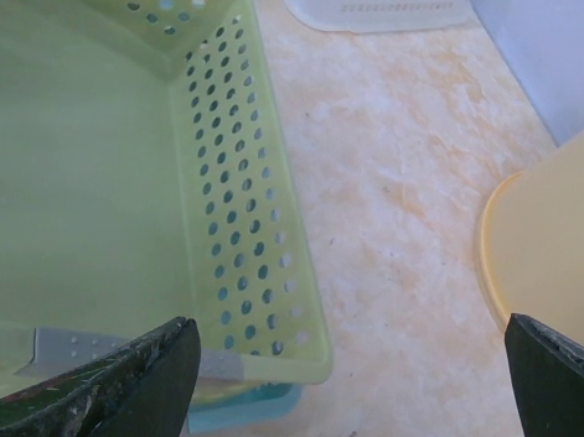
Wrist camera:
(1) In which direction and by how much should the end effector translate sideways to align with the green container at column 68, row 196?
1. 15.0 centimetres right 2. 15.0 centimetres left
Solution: 2.
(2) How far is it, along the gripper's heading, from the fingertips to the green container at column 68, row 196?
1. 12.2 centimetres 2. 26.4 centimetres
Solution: 1.
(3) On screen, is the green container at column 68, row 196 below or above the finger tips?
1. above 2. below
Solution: 1.
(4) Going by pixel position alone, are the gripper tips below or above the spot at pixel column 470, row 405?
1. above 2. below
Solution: 1.
